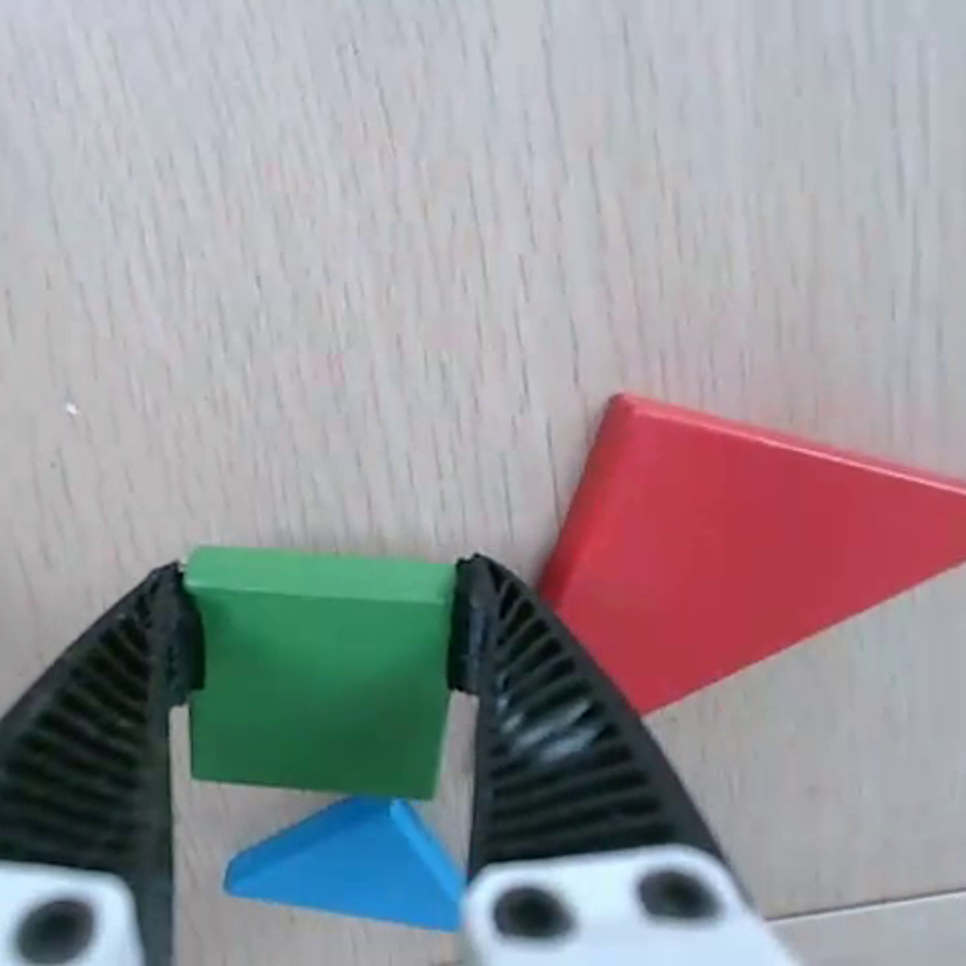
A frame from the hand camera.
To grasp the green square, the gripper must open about 3.4 cm.
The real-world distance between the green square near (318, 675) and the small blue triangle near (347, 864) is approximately 4.8 cm.
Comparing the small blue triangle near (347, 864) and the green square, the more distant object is the small blue triangle.
